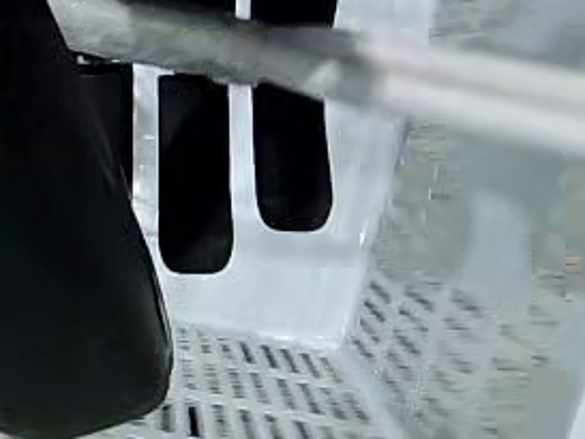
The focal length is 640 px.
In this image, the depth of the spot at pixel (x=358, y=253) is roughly 44.1 centimetres.
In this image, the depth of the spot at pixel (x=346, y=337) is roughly 43.7 centimetres.
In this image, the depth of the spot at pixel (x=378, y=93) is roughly 10.7 centimetres.
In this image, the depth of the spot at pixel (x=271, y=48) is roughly 10.2 centimetres.
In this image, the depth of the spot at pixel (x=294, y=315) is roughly 44.3 centimetres.
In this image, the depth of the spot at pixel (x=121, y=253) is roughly 7.1 centimetres.
